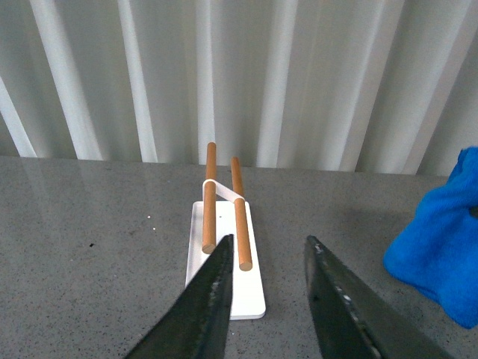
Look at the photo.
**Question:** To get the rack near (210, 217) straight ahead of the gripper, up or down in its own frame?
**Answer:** down

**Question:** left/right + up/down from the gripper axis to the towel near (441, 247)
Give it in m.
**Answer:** right by 0.203 m / down by 0.143 m

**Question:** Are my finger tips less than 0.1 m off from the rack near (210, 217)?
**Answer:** no

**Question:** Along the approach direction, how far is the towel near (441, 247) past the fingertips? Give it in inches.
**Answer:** ~6.2 in

